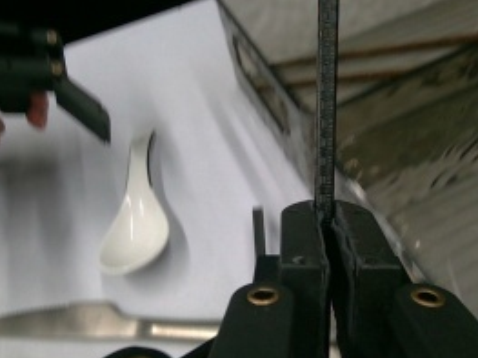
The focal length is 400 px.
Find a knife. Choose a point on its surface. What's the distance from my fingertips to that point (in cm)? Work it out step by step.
Where the fingertips would meet: pixel (314, 226), depth ≈ 11.2 cm
Knife: pixel (91, 318), depth ≈ 21.9 cm
Forward = object depth − fingertip depth = 21.9 − 11.2 = 10.7 cm
Right of the fingertips ≈ -11.5 cm
Down from the fingertips ≈ 5.8 cm
Distance = √(forward² + right² + down²) = √(10.7² + (-11.5)² + 5.8²) = 16.7 cm
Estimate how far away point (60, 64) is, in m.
0.237
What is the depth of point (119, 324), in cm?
21.4
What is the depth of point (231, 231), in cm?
24.4
